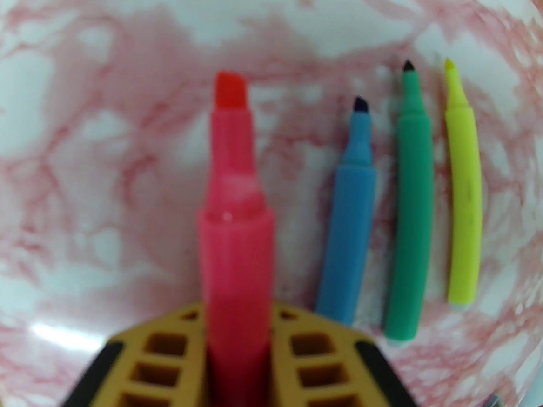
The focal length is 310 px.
For the arm to point straight at the blue pen seen at (351, 219), its up/down shift in the gripper's own frame is 24 mm up.
Relative to the jaws, the side-to-side position of the blue pen seen at (351, 219) is 34 mm right.
Measured from the fingertips, the pink pen seen at (237, 223) is 53 mm away.
In the gripper's forward direction, the gap from the tips to the blue pen seen at (351, 219) measures 20 mm.
In the photo, the yellow pen seen at (465, 153) is found to the right of the gripper.
The approach depth from the fingertips to the yellow pen seen at (465, 153) is about 40 mm.
